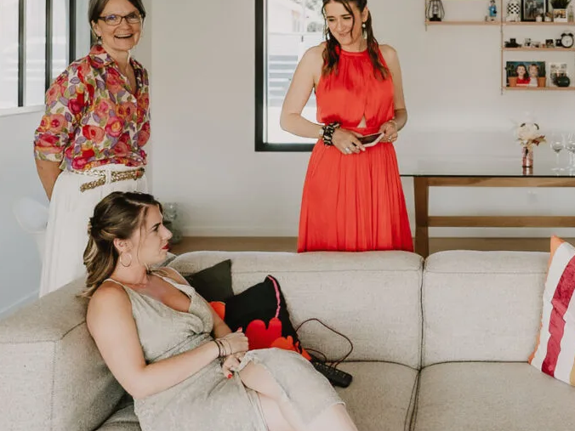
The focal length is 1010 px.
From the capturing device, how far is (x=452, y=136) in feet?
27.4

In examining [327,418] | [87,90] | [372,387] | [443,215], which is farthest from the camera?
[443,215]

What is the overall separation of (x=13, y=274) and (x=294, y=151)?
129 inches

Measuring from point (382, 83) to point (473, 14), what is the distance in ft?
15.7

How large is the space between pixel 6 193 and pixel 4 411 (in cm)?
335

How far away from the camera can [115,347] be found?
8.00ft

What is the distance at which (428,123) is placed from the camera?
27.5 ft

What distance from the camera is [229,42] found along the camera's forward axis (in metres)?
8.46

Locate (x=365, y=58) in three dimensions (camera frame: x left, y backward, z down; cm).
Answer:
(-29, -379, -59)

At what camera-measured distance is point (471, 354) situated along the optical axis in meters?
3.04

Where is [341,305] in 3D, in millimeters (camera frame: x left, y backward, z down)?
(-165, -3063, 275)

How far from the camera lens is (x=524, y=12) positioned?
8.18 meters

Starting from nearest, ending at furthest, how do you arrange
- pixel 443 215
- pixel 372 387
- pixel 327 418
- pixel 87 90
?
1. pixel 327 418
2. pixel 372 387
3. pixel 87 90
4. pixel 443 215

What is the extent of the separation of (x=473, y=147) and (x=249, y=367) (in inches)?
244

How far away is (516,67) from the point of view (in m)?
8.24

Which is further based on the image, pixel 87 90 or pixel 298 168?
pixel 298 168

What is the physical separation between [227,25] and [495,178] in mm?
3367

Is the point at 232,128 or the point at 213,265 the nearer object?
the point at 213,265

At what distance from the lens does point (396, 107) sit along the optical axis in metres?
3.92

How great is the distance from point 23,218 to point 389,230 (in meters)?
1.85

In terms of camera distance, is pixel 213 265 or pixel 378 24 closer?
pixel 213 265

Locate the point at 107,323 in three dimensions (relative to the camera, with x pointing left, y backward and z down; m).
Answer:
(0.43, -2.45, 0.26)

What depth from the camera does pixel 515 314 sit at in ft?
9.89
